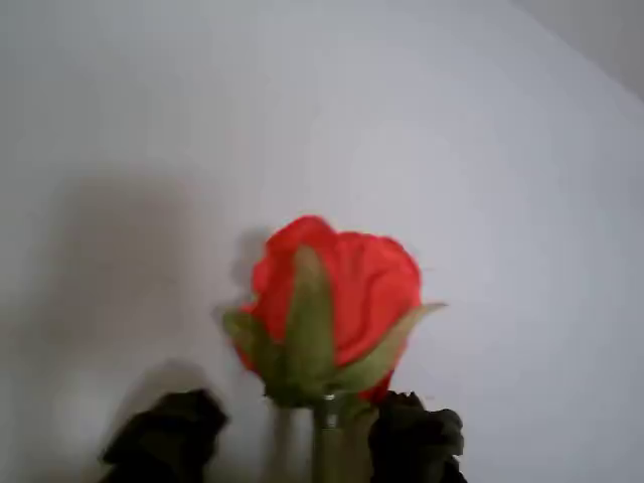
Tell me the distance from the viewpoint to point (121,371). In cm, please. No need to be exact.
11 centimetres
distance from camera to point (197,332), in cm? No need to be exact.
12 centimetres
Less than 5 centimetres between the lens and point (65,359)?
No
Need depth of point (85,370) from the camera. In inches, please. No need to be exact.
4 inches
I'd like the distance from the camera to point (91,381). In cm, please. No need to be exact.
11 centimetres
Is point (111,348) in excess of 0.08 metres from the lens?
Yes
